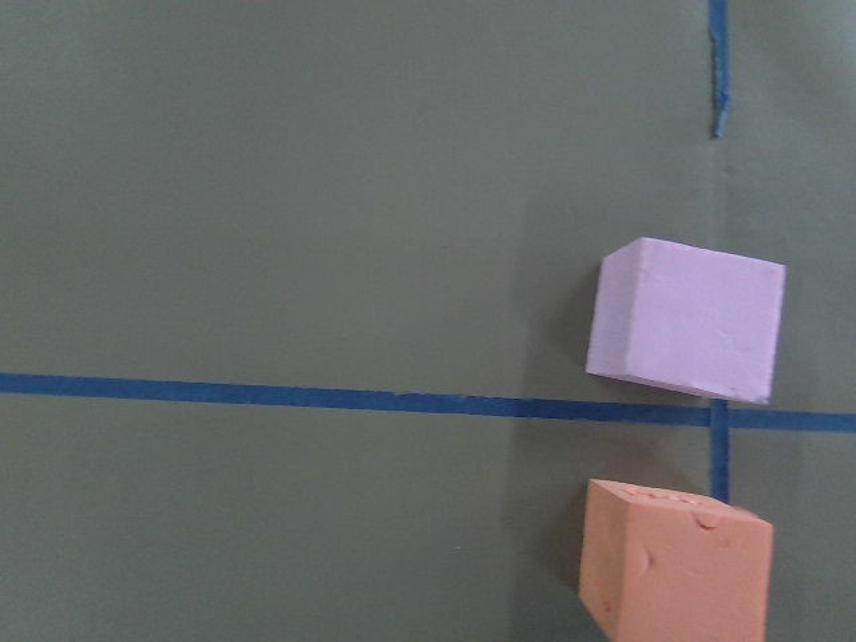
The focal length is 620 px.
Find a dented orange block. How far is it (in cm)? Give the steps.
Pixel: (676, 562)
Opposite edges: (583, 558), (768, 574)
Size in pixels = sqrt((768 - 583)^2 + (574 - 558)^2) = 186 px
Actual size ≈ 8.1 cm
Distance = focal length * actual size / size in pixels = 620 * 8.1 / 186 = 27.0 cm
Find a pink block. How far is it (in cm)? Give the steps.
Pixel: (688, 314)
Opposite edges: (596, 303), (777, 333)
Size in pixels = sqrt((777 - 596)^2 + (333 - 303)^2) = 183 px
Actual size ≈ 8.1 cm
Distance = focal length * actual size / size in pixels = 620 * 8.1 / 183 = 27.4 cm
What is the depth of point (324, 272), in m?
0.319
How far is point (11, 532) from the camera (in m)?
0.310
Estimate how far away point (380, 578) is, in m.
0.313
